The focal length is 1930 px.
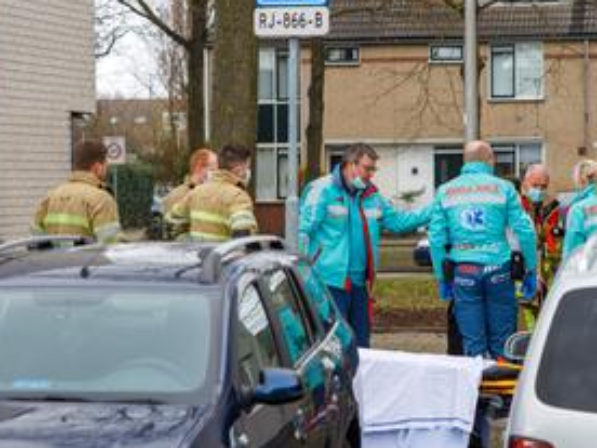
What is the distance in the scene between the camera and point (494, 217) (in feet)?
45.8

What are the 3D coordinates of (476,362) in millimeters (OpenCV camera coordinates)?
(1131, 877, 12160)

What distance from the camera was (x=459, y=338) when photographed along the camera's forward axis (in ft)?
49.0

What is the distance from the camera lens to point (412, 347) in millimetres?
19919

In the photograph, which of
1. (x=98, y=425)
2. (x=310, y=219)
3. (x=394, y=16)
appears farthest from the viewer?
(x=394, y=16)

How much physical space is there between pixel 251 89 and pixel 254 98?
16 centimetres

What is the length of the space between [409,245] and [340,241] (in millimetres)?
31496

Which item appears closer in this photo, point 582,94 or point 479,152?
point 479,152

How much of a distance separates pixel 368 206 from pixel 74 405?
677 cm

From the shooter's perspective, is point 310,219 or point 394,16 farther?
point 394,16

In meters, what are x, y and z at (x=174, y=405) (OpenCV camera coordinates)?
(-0.47, 0.69, 7.32)

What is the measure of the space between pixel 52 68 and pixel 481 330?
6.08 m

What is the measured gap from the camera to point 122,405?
290 inches

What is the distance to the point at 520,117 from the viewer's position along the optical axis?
184 ft

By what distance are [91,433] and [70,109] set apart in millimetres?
12077

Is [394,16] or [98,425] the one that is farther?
[394,16]

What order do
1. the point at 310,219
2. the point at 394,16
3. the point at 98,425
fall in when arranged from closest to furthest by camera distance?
1. the point at 98,425
2. the point at 310,219
3. the point at 394,16

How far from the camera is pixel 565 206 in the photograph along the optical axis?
58.1 ft

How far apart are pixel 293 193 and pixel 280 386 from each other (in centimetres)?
404

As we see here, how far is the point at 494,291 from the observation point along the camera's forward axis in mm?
14130

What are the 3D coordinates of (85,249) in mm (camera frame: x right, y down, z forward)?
(-967, 118, 8812)

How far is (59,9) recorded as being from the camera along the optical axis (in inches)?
733

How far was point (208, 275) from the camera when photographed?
8.13 m
